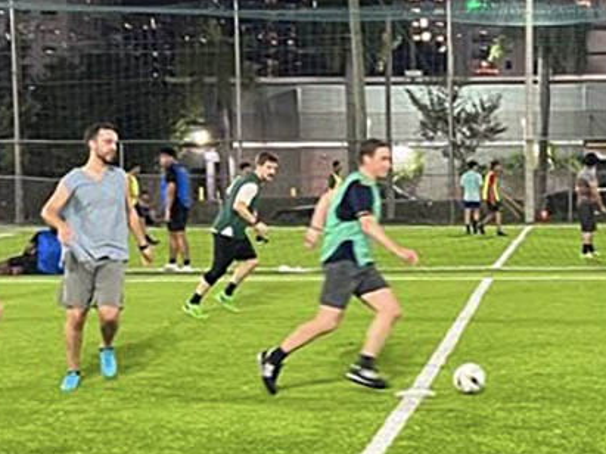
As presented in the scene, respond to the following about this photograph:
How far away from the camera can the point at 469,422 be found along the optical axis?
749 centimetres

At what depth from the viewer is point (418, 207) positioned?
120 ft

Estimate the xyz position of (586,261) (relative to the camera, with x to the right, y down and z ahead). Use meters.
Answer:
(5.34, 0.65, 19.43)

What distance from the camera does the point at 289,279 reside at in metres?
17.2

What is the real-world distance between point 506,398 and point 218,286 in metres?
8.20

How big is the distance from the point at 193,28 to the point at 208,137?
9332 millimetres

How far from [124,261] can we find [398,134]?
4891cm

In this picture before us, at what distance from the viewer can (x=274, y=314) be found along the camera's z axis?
519 inches

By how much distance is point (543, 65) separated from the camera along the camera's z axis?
166ft

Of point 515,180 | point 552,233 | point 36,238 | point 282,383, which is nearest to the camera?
point 282,383

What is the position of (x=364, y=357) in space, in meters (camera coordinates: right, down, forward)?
(0.51, 1.07, 8.56)

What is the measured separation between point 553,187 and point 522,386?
132ft

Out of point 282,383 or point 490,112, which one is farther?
point 490,112

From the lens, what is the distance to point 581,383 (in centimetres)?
875

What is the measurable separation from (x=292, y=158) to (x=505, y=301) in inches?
1443

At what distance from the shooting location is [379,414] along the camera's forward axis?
7740mm

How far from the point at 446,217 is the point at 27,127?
20974 mm

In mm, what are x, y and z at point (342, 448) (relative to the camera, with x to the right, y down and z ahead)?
(262, 1448, 6833)

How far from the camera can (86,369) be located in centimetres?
985

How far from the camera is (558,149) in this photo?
50.2 meters

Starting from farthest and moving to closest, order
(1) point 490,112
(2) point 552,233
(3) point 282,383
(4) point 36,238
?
(1) point 490,112
(2) point 552,233
(4) point 36,238
(3) point 282,383

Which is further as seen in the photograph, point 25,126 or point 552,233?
point 25,126

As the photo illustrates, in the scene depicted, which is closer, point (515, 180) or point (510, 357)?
point (510, 357)
